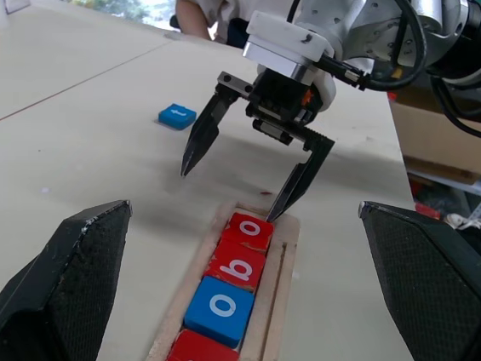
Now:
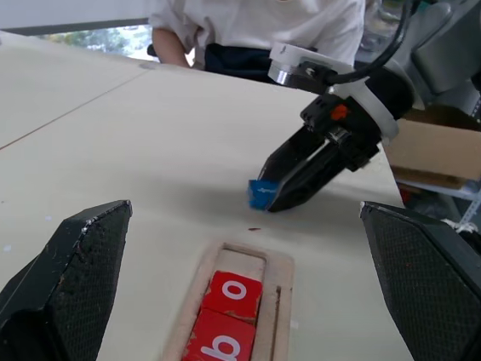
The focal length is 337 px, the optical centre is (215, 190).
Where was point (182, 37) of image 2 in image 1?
[206, 10]
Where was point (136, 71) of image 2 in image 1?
[160, 41]
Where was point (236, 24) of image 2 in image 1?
out of view
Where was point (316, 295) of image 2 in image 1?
[318, 253]
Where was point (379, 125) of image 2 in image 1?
moved
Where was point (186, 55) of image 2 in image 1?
[209, 29]
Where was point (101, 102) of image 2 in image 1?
[126, 68]
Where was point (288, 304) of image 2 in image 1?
[291, 257]
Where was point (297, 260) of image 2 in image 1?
[303, 223]
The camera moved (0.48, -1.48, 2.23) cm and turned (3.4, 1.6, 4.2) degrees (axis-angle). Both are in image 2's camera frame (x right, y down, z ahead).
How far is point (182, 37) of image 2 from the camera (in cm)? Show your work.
Match in image 1: (206, 10)
Lens distortion: small
With the camera's turn undone = (206, 10) rotated by (-3.4, -1.6, -4.2) degrees = (185, 36)
Parallax in x = 185 - 182 = 3 px, too small to triangulate
Depth ≈ 87.3 cm
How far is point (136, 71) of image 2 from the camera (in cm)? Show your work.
Match in image 1: (160, 41)
Lens distortion: small
With the camera's turn undone = (160, 41) rotated by (-3.4, -1.6, -4.2) degrees = (142, 68)
Parallax in x = 142 - 136 = 6 px, too small to triangulate
Depth ≈ 59.8 cm
